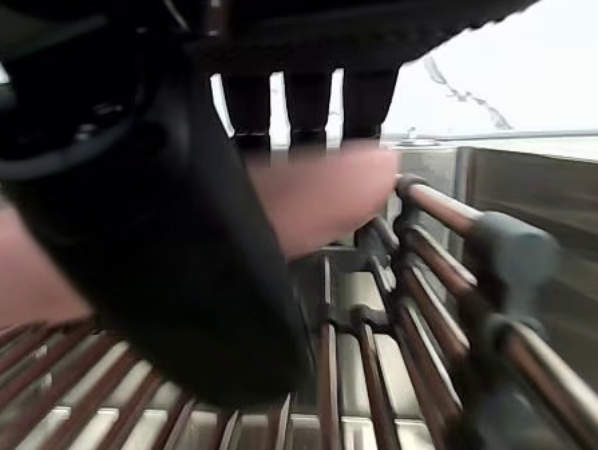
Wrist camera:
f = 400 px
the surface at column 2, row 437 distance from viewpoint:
0.140 m
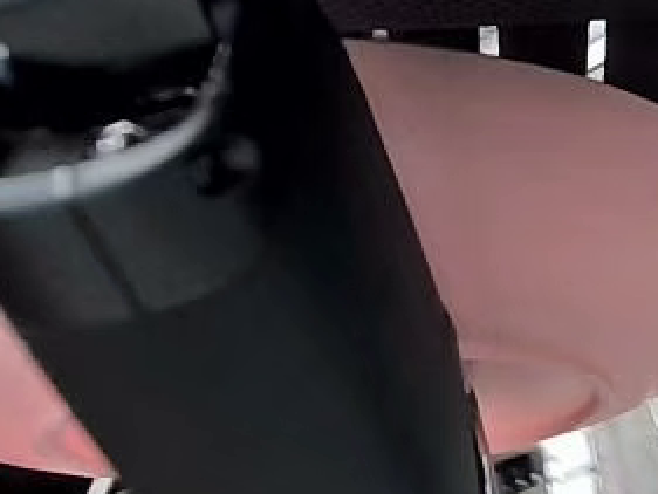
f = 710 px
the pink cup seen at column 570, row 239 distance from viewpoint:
0.087 m
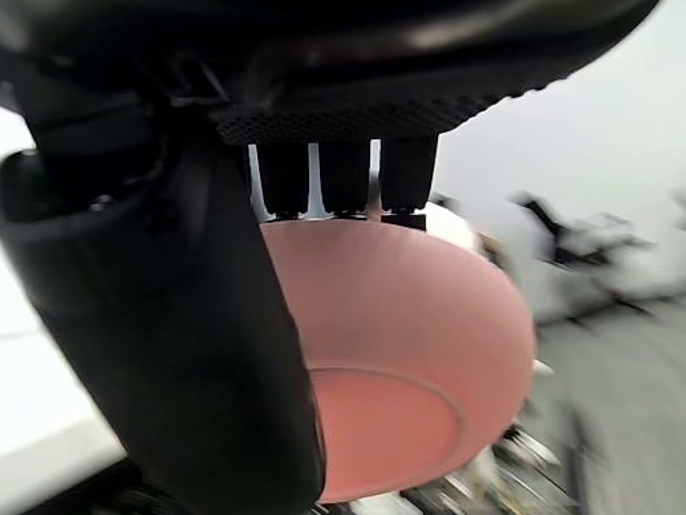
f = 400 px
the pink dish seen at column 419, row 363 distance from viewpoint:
0.113 m
